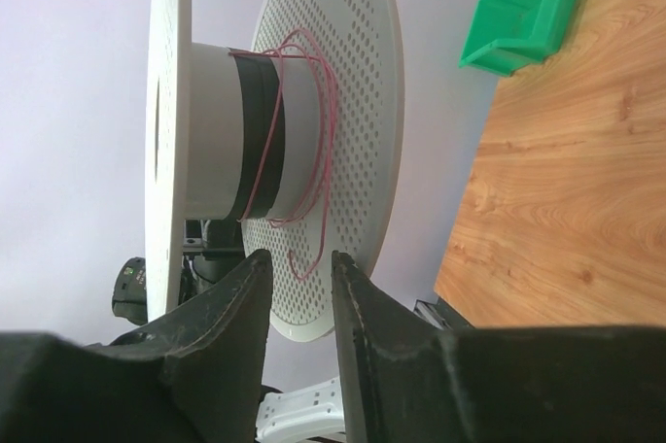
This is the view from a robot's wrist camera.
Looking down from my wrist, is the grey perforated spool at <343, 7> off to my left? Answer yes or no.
No
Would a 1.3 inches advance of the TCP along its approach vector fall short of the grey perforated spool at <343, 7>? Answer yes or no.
Yes
